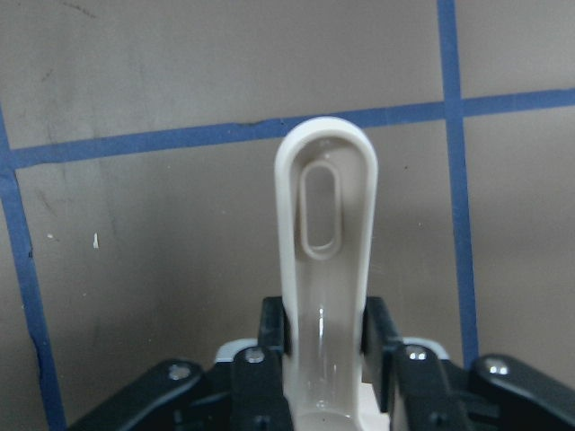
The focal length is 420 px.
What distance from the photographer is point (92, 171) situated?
0.716ft

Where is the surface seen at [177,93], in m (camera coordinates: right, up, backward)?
(-0.060, 0.063, -0.217)

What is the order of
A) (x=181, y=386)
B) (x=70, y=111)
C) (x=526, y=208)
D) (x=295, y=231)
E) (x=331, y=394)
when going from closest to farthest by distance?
(x=181, y=386), (x=295, y=231), (x=331, y=394), (x=70, y=111), (x=526, y=208)

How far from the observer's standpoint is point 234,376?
0.329ft

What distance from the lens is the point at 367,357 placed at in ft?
0.466

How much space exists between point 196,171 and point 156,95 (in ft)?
0.143

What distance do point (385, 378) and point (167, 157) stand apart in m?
0.157

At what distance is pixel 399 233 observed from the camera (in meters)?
0.233

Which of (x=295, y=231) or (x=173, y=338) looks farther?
(x=173, y=338)

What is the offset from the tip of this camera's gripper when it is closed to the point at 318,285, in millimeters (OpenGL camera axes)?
(-2, 11, -4)

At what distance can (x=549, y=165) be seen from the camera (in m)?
0.235

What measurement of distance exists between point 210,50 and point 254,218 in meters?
0.090

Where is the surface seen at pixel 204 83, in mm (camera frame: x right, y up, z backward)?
(-47, 68, -218)

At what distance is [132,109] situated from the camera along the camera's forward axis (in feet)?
0.710

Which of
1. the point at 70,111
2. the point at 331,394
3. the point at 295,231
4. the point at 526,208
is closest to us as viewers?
the point at 295,231

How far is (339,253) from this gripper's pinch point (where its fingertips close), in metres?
0.024

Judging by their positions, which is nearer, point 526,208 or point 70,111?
point 70,111

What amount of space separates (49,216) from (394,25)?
0.679 ft

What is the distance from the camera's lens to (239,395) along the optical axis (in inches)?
3.47

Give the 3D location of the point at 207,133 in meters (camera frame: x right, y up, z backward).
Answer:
(-0.046, 0.043, -0.220)

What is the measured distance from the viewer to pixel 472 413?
95mm

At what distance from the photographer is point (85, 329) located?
22.6 cm

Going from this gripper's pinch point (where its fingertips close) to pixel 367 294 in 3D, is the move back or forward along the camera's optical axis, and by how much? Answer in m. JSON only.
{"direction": "forward", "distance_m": 0.076}

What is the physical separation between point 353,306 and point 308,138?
0.220 ft

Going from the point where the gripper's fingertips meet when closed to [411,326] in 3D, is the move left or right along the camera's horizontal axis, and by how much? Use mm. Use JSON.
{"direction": "right", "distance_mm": 55}

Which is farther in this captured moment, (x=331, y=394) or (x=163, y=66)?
(x=163, y=66)

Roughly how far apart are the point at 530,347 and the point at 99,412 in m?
0.241
